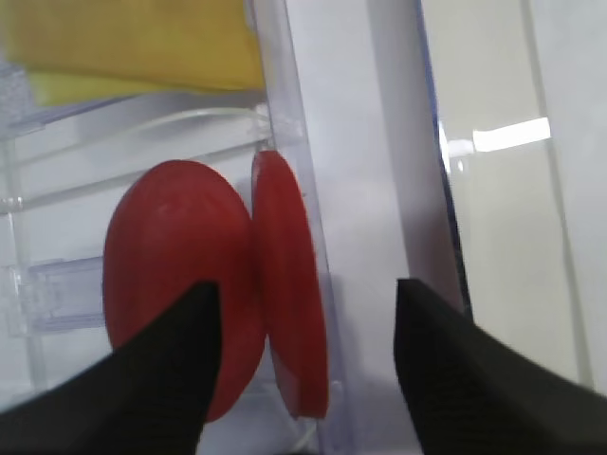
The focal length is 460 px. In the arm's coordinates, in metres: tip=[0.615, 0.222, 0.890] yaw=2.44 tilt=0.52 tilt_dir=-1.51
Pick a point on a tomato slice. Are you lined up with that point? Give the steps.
Tomato slice: at (291, 303)
Where the gripper would land: (309, 312)
Offset right in the picture: about -0.004 m
Offset up in the picture: about 0.003 m
Picture right, in the arm's axes = (cos(yaw), sin(yaw)) = (cos(2.44), sin(2.44)) = (-0.764, 0.645)
Picture up, in the arm's axes = (-sin(yaw), cos(yaw)) = (-0.645, -0.764)
Move = offset right * picture right + offset up * picture up = -0.004 * (-0.764, 0.645) + 0.003 * (-0.645, -0.764) = (0.001, -0.005) m
Target = tip + move = (0.615, 0.222) + (0.001, -0.005) = (0.616, 0.217) m
Length of the move = sqrt(0.001^2 + (-0.005)^2) = 0.005 m
Lined up (within 0.02 m)? 0.005 < 0.02, so yes
